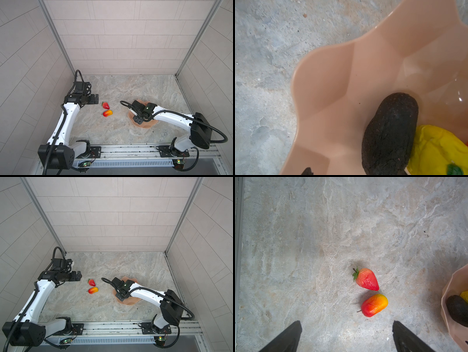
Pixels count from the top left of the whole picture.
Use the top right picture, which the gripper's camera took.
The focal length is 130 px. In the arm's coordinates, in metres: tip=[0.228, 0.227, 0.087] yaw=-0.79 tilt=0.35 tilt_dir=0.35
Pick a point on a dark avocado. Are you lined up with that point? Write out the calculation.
Dark avocado: at (390, 138)
Spot straight below the gripper: (352, 134)
Gap right in the image ≈ 0.032 m
Gap up in the image ≈ 0.011 m (measured in the arm's xy plane; from this camera angle, the point appears below the landing spot)
Image right, in the arm's axes = (cos(yaw), sin(yaw)) = (cos(-0.79), sin(-0.79)) = (0.704, -0.710)
Image up, in the arm's axes = (-sin(yaw), cos(yaw)) = (0.710, 0.704)
Move = gap right × image right + gap up × image up = 0.032 × (0.704, -0.710) + 0.011 × (0.710, 0.704) = (0.030, -0.015) m
Target = tip + move = (0.228, 0.227) + (0.030, -0.015) = (0.258, 0.212) m
Distance to move = √(0.030² + (-0.015)²) = 0.034 m
Lined up (within 0.02 m)? 0.034 ≥ 0.02, so no
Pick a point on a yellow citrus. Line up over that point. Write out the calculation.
Yellow citrus: at (442, 163)
Spot straight below the gripper: (352, 134)
Gap right in the image ≈ 0.076 m
Gap up in the image ≈ -0.007 m
Image right, in the arm's axes = (cos(yaw), sin(yaw)) = (cos(-0.79), sin(-0.79)) = (0.704, -0.710)
Image up, in the arm's axes = (-sin(yaw), cos(yaw)) = (0.710, 0.704)
Move = gap right × image right + gap up × image up = 0.076 × (0.704, -0.710) + (-0.007) × (0.710, 0.704) = (0.049, -0.059) m
Target = tip + move = (0.228, 0.227) + (0.049, -0.059) = (0.277, 0.168) m
Distance to move = √(0.049² + (-0.059)²) = 0.077 m
Already lined up (within 0.02 m)? 0.077 ≥ 0.02, so no
